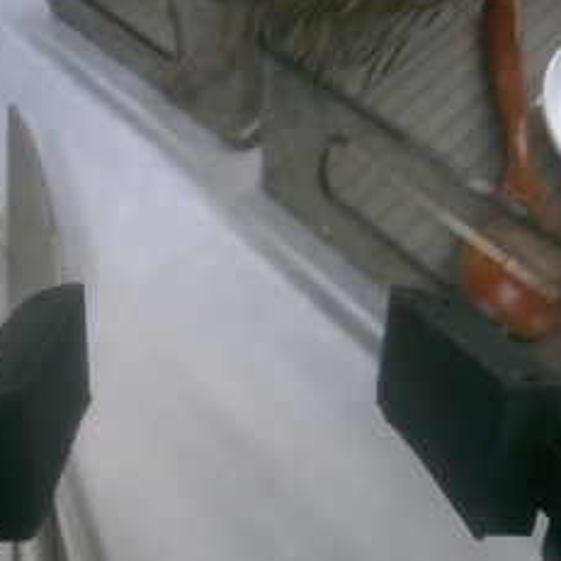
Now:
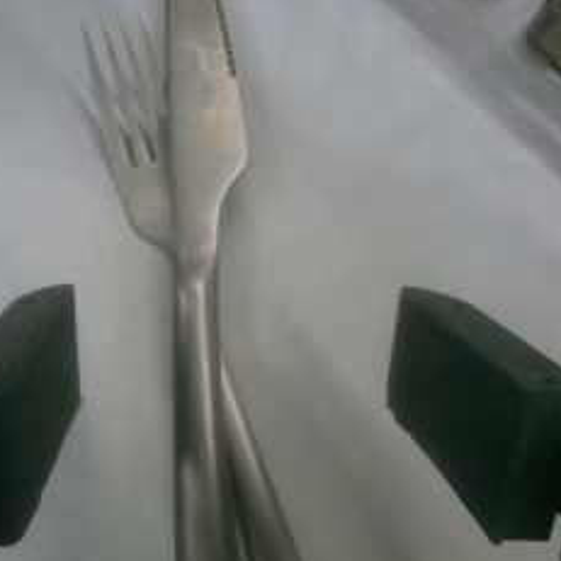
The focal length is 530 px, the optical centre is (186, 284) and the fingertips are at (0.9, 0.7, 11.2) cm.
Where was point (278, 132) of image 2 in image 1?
[95, 263]
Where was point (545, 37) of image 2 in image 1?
[272, 182]
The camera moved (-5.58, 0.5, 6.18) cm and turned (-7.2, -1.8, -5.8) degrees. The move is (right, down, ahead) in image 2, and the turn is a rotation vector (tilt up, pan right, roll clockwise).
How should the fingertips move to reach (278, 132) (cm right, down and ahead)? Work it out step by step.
Same point in image 1: (95, 263)
Lens distortion: small
With the camera's turn undone = (95, 263) rotated by (7.2, 1.8, 5.8) degrees = (117, 188)
Shift in x = 117 - 278 = -161 px
Pixels from centre = 117 - 186 = -69 px
Depth = (focal length × move right - pixels from centre × move ahead) / shift = (530 × (-5.58) - (-69) × 6.18) / (-161) = (-2957.4 - (-426.42)) / (-161) = -2530.98 / (-161) = 15.7 cm
Right of the camera = (x - centre x) × depth / focal length = (278 - 186) × 15.7 / 530 = 2.7 cm
Down from the camera = (y - centre y) × depth / focal length = (132 - 284) × 15.7 / 530 = -4.5 cm
Offset = (right, down, depth) - fingertips = (2.7, -4.5, 15.7) - (0.9, 0.7, 11.2) = (1.8, -5.2, 4.5) cm
Between the fingers? no
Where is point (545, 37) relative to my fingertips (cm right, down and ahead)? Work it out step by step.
Same point in image 1: (272, 182)
Lens distortion: small
With the camera's turn undone = (272, 182) rotated by (7.2, 1.8, 5.8) degrees = (306, 121)
Shift in x = 306 - 545 = -239 px
Pixels from centre = 306 - 186 = 120 px
Depth = (focal length × move right - pixels from centre × move ahead) / shift = (530 × (-5.58) - 120 × 6.18) / (-239) = (-2957.4 - 741.6) / (-239) = -3699 / (-239) = 15.5 cm
Right of the camera = (x - centre x) × depth / focal length = (545 - 186) × 15.5 / 530 = 10.5 cm
Down from the camera = (y - centre y) × depth / focal length = (37 - 284) × 15.5 / 530 = -7.2 cm
Offset = (right, down, depth) - fingertips = (10.5, -7.2, 15.5) - (0.9, 0.7, 11.2) = (9.6, -7.9, 4.3) cm
Between the fingers? no
